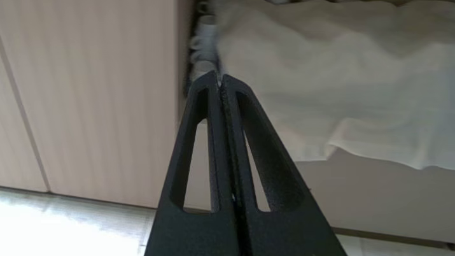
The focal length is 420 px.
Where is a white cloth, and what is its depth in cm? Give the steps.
Position in the image: (382, 79)
Edge pixels: (367, 157), (372, 1)
Size in pixels = √((372 - 367)² + (157 - 1)²) = 156 px
Actual size ≈ 37.7 cm
Depth = focal length · actual size / size in pixels = 420 · 37.7 / 156 = 101.5 cm
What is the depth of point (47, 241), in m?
1.211
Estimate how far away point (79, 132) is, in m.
1.079
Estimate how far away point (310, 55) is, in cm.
96.8
